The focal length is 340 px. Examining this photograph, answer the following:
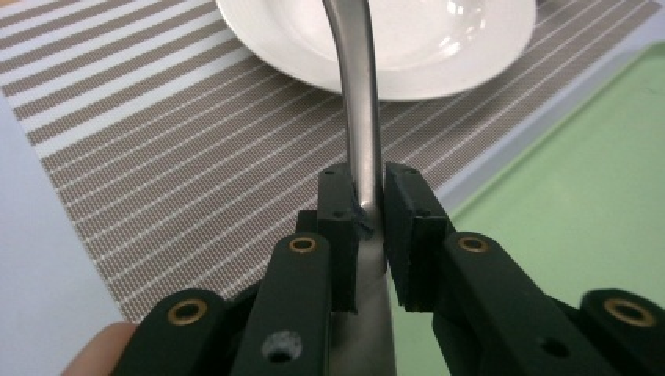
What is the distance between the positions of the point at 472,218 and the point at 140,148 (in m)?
0.193

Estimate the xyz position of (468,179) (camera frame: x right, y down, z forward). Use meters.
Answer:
(0.080, -0.005, 0.200)

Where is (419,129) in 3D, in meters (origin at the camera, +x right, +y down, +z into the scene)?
(0.055, -0.037, 0.215)

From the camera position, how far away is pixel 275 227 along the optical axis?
0.181 metres

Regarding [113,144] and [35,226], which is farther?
[113,144]

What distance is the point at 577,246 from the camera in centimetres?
18.1

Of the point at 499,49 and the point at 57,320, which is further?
the point at 499,49

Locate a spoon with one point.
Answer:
(358, 118)

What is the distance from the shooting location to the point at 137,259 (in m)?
0.170

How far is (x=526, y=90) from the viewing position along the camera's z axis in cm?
23.5

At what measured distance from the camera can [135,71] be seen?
225 millimetres

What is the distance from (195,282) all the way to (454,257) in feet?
0.451

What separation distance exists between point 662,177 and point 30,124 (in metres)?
0.381

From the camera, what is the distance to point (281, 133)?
0.208 m

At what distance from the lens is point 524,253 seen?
17.8 centimetres

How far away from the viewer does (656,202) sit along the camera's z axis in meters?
0.196

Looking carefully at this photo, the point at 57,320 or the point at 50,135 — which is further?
the point at 50,135

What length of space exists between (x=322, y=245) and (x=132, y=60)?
0.228 metres
